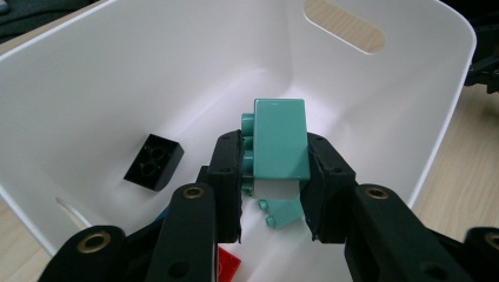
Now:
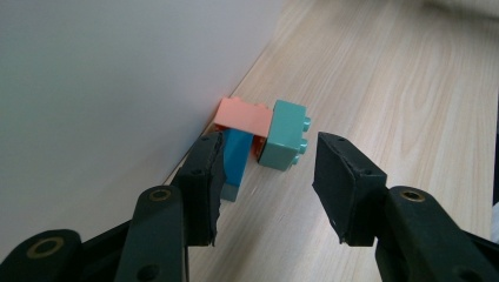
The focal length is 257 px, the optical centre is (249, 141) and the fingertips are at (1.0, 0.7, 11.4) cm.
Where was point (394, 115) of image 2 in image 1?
[451, 216]
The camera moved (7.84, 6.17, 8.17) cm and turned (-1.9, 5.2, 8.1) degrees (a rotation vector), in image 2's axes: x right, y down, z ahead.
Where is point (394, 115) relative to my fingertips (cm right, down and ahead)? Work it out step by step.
In image 1: (451, 216)
Lens distortion: small
Corrected for the turn = (451, 216) rotated by (1.9, -5.2, -8.1) degrees = (422, 177)
Parallax in y = 177 - 115 = 62 px
Pixels from centre = 177 - 141 = 36 px
Depth = (focal length · move down - pixels from centre · move ahead) / parallax = (257 · 6.17 - 36 · 8.17) / 62 = (1585.69 - 294.12) / 62 = 1291.57 / 62 = 20.8 cm
Right of the camera ≈ 11.9 cm
Down from the camera ≈ -2.1 cm
Offset = (right, down, depth) - fingertips = (11.9, -2.1, 20.8) - (1.0, 0.7, 11.4) = (10.9, -2.8, 9.4) cm
Between the fingers? no
